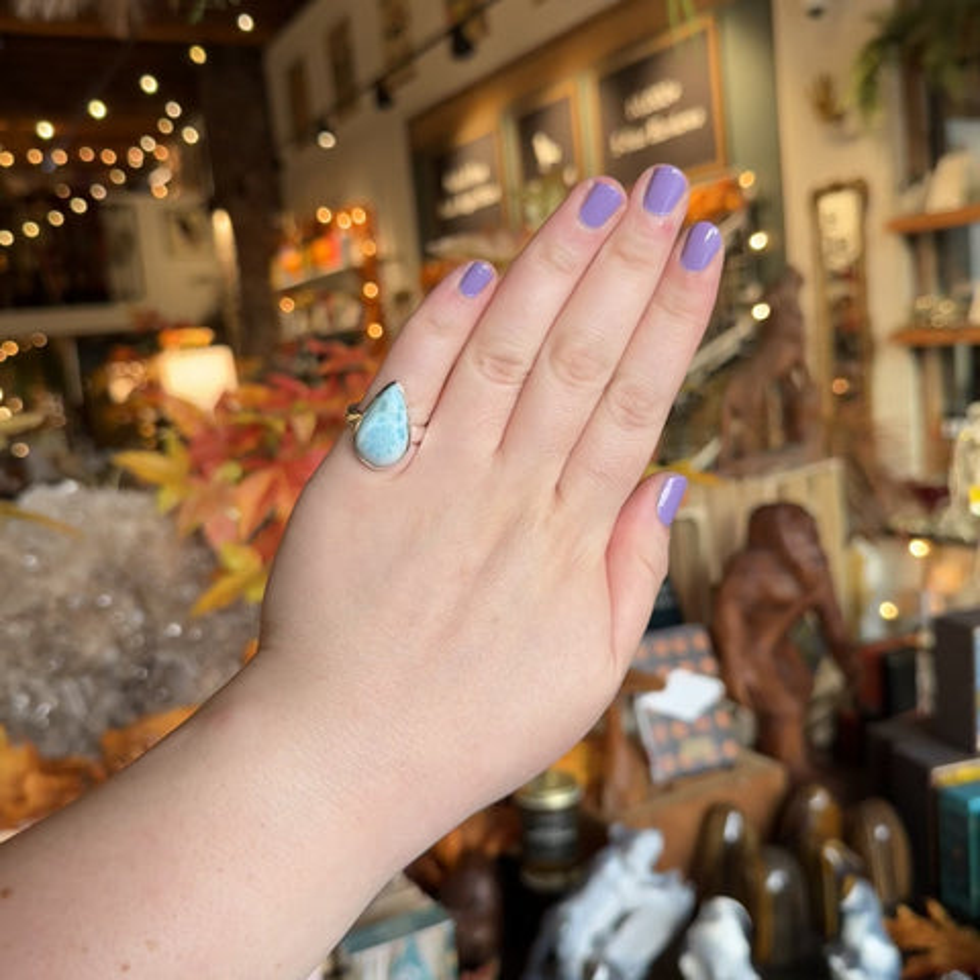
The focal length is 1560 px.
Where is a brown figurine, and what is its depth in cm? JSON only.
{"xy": [770, 623], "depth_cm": 135.2}
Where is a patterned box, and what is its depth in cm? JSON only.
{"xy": [678, 733], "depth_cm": 128.8}
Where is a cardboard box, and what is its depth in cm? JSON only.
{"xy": [705, 793], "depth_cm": 126.7}
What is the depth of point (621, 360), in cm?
82.5
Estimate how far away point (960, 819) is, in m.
1.221
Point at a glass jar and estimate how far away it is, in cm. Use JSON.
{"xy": [550, 829], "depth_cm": 118.8}
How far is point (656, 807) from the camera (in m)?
1.239
